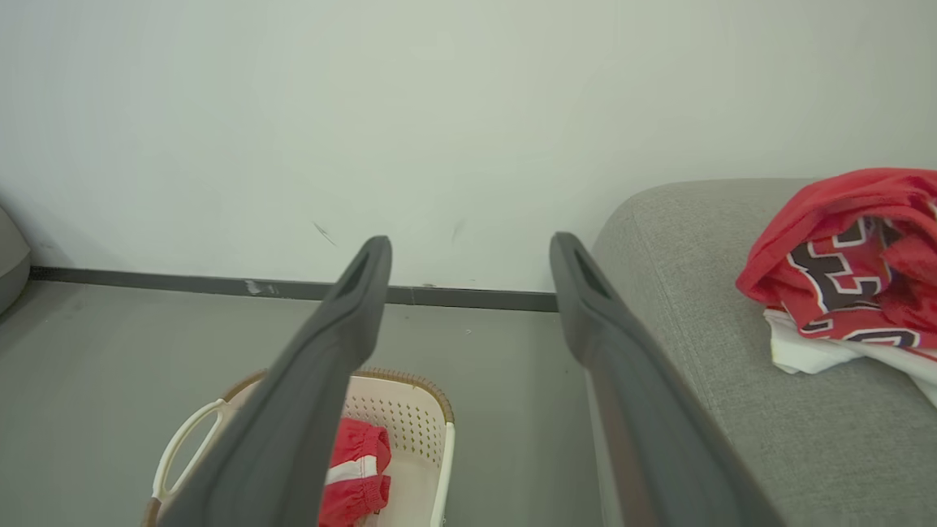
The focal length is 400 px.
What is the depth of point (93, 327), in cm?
81.1
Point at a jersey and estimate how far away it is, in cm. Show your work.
Position in the image: (862, 258)
Opposite edges: (850, 340), (866, 169)
Apparent size = √((866 − 850)² + (340 − 169)²) = 172 px
Real size ≈ 9.3 cm
Distance = focal length × real size / apparent size = 400 × 9.3 / 172 = 21.6 cm
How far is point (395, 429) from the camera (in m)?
0.526
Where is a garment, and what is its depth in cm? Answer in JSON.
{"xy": [356, 461], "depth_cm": 45.3}
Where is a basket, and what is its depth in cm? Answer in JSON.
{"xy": [416, 386], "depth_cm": 47.6}
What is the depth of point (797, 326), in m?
0.224
